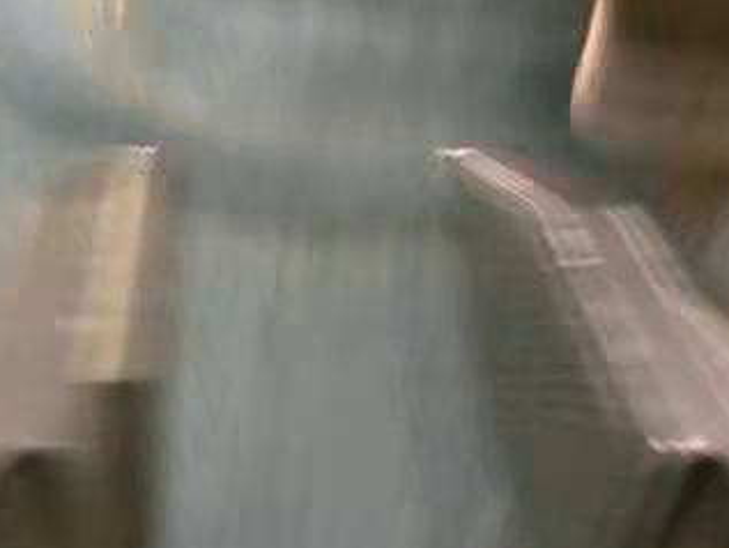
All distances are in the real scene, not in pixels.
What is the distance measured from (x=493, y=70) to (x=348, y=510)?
0.318ft

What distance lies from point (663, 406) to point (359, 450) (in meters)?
0.084

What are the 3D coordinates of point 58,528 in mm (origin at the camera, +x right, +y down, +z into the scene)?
(-22, 18, 63)

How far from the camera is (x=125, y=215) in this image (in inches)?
3.04

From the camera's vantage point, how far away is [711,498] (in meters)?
0.066

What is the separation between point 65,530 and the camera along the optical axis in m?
0.063

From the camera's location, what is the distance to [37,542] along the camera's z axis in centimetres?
6.2

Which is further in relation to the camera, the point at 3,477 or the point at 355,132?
the point at 355,132

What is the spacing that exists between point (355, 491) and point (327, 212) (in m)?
0.053

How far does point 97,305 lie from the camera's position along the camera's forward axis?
68mm

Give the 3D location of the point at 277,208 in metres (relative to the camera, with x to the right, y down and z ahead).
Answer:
(-0.017, -0.012, 0.170)

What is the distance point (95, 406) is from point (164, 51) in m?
0.136

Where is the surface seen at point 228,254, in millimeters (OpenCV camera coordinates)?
(-25, -4, 164)

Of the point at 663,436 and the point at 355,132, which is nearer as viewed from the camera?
the point at 663,436

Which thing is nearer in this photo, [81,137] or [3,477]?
[3,477]

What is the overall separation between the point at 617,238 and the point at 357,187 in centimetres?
9.8

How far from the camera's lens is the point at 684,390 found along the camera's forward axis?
6.9 cm

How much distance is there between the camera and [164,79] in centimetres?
18.1

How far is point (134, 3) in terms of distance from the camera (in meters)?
0.190

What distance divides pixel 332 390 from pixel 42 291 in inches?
3.41

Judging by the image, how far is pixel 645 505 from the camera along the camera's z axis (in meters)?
0.067
